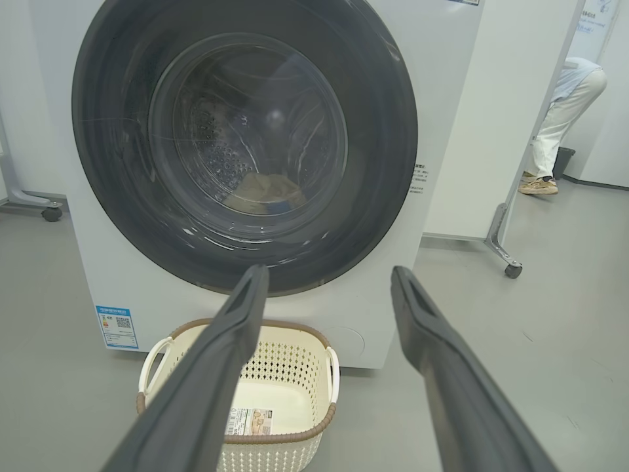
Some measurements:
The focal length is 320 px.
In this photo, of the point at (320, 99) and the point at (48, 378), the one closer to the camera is the point at (320, 99).
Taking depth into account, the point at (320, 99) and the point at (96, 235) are 41 cm apart.
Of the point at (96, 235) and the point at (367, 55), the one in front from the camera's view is the point at (367, 55).
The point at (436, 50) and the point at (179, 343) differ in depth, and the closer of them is the point at (436, 50).
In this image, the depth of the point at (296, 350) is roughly 61 cm.
